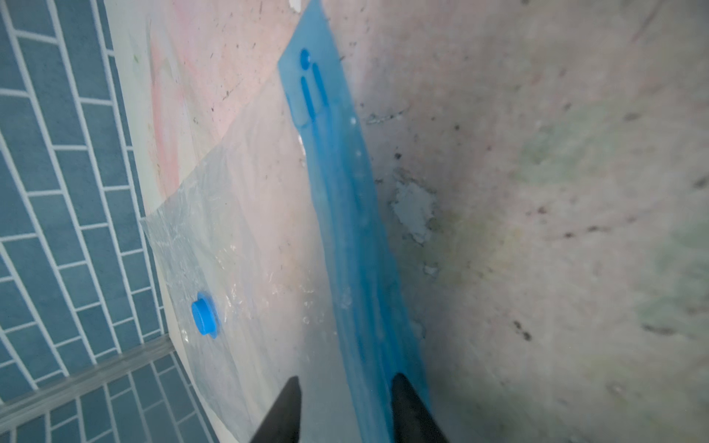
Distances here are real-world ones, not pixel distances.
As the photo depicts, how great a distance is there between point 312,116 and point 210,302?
0.236m

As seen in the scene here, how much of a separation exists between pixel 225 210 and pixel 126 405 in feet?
2.016

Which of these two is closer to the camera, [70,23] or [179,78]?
[179,78]

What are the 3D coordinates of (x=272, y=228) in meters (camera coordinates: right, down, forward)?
(-0.043, -0.004, 0.145)

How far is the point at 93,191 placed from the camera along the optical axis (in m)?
0.378

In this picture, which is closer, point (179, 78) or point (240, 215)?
point (240, 215)

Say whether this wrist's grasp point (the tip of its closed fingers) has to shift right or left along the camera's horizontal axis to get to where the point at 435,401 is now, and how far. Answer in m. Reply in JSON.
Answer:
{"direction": "right", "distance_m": 0.032}

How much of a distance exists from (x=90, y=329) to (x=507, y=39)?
652 mm

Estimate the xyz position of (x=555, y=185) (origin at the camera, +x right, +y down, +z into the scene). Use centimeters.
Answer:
(4.8, -1.1, 5.7)

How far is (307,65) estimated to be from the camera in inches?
3.81

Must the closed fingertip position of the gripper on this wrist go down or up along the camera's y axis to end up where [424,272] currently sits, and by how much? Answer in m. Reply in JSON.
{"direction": "up", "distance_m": 0.039}

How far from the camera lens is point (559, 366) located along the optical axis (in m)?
0.063

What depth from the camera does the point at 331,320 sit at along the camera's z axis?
0.121 metres

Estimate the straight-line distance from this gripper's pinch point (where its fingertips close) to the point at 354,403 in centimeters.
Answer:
3.9

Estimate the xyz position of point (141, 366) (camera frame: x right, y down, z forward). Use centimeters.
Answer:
(-43.6, 25.8, 52.8)

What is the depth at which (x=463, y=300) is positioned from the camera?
0.076 m

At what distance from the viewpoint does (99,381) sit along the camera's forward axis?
1.567 feet

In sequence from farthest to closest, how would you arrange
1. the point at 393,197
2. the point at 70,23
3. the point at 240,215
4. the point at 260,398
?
1. the point at 70,23
2. the point at 260,398
3. the point at 240,215
4. the point at 393,197

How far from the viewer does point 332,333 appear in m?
0.123

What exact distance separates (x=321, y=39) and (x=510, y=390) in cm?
12.5

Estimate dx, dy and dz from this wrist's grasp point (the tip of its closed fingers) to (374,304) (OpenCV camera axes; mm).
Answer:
(11, -25, 2)

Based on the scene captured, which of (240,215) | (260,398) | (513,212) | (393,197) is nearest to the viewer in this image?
(513,212)

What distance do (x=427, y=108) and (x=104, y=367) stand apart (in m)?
0.690

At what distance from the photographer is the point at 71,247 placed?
15.03 inches

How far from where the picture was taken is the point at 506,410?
0.074 meters

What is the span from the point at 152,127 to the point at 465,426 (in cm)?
35.5

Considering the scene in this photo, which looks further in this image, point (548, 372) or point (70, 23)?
point (70, 23)
